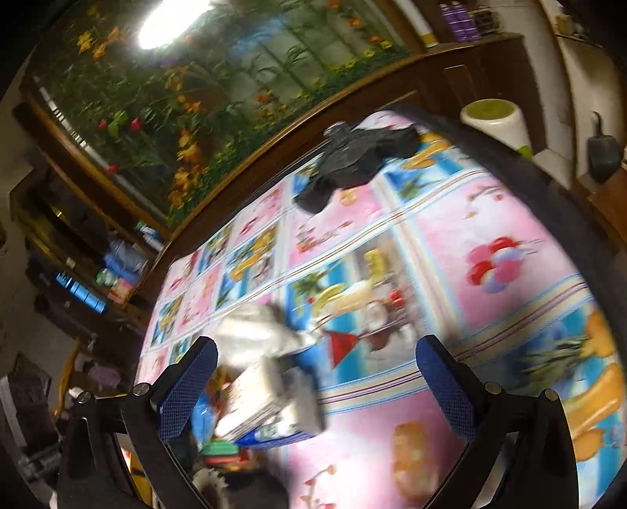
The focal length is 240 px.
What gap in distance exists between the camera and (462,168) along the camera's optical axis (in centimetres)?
19.7

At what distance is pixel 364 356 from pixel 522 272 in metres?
0.126

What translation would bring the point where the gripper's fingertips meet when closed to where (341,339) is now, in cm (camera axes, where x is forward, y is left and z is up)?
(5.6, -1.7, -2.0)

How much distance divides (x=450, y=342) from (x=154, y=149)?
4.923ft

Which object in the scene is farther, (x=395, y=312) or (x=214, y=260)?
(x=214, y=260)

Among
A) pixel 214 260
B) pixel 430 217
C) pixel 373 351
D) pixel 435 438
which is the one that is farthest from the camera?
pixel 214 260

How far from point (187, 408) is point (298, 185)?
40.3cm

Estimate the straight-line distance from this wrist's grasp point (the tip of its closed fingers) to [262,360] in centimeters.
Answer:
7.0

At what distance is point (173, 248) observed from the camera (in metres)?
1.390

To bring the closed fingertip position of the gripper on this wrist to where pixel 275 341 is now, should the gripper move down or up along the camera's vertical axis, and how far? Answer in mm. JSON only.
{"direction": "down", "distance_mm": 23}

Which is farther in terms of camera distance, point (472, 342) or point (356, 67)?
point (356, 67)

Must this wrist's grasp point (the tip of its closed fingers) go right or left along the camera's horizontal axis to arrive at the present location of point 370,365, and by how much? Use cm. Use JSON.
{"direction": "right", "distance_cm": 3.6}

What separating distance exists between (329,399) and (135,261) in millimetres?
1831

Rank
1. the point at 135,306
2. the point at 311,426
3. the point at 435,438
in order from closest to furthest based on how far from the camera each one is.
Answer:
1. the point at 435,438
2. the point at 311,426
3. the point at 135,306

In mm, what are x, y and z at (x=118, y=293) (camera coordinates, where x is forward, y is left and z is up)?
(1566, 1736, -215)

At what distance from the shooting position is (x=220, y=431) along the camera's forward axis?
0.140m

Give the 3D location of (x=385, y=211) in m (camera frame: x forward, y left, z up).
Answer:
(0.238, -0.070, 0.059)

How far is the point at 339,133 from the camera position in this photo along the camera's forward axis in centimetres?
36.5

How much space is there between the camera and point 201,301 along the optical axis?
1.306ft

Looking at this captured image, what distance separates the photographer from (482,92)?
724 millimetres

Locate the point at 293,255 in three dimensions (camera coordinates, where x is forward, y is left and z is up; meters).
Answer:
(0.295, 0.029, 0.016)

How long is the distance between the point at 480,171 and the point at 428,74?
1.047 meters

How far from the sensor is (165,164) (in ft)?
3.528

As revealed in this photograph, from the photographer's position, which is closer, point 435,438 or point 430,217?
point 435,438

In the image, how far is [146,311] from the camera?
1.811 meters

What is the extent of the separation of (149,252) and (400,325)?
177.2 centimetres

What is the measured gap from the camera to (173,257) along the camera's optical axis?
4.661ft
